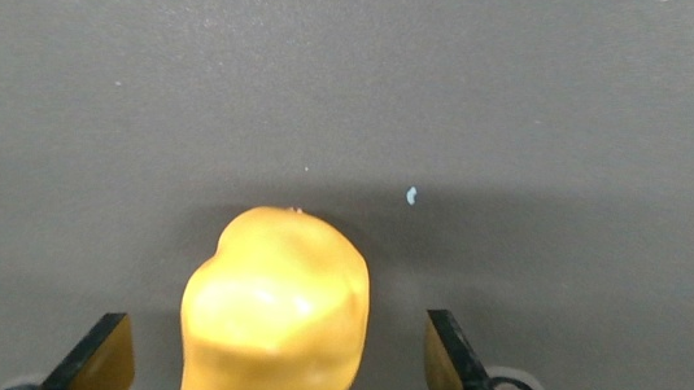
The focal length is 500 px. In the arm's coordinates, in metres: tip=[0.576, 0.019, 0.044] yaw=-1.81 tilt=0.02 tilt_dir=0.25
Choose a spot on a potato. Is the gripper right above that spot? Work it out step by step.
Potato: at (276, 342)
Going straight down, the gripper lands at: (279, 344)
Gap right in the image ≈ 0.001 m
Gap up in the image ≈ 0.006 m
Image right, in the arm's axes = (cos(yaw), sin(yaw)) = (cos(-1.81), sin(-1.81)) = (-0.237, -0.972)
Image up, in the arm's axes = (-sin(yaw), cos(yaw)) = (0.972, -0.237)
Move = gap right × image right + gap up × image up = 0.001 × (-0.237, -0.972) + 0.006 × (0.972, -0.237) = (0.006, -0.002) m
Target = tip + move = (0.576, 0.019) + (0.006, -0.002) = (0.582, 0.017) m
Length of the move = √(0.006² + (-0.002)²) = 0.006 m
Lined up (within 0.02 m)? 0.006 < 0.02, so yes
